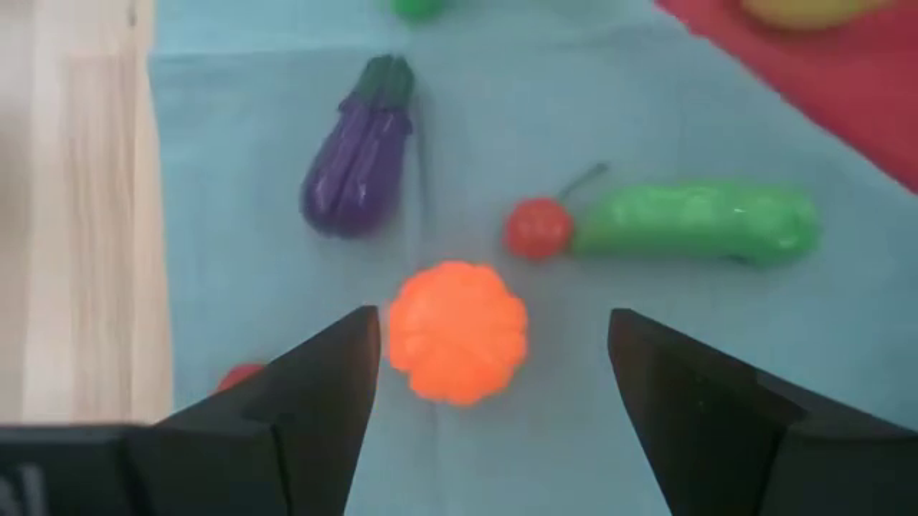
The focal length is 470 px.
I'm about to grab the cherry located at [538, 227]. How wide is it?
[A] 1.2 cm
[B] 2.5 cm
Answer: B
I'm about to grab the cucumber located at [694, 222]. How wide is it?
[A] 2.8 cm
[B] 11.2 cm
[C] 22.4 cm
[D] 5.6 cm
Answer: A
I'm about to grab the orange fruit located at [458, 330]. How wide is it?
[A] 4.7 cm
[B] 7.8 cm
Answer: A
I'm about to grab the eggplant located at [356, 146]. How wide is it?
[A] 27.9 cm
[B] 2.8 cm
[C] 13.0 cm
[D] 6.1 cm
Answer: B
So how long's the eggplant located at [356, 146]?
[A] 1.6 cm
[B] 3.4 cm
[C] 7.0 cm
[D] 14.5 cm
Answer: C
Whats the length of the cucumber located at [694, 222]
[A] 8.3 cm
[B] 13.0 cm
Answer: A
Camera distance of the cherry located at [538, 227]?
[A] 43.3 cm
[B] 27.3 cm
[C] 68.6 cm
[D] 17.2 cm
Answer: D
